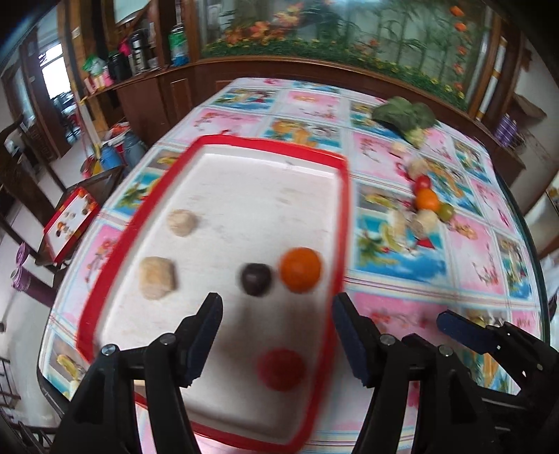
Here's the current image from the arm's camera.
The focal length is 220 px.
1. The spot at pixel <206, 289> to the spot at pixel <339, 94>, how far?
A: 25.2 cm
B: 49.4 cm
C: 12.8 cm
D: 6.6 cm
B
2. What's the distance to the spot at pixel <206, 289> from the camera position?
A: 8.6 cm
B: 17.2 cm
B
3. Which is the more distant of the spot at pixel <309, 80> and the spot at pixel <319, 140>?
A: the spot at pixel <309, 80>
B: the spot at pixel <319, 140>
A
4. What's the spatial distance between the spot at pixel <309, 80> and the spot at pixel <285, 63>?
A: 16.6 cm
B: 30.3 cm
A
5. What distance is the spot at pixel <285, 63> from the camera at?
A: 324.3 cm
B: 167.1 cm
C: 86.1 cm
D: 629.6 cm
C
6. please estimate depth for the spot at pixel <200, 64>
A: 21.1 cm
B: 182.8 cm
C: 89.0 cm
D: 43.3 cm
C
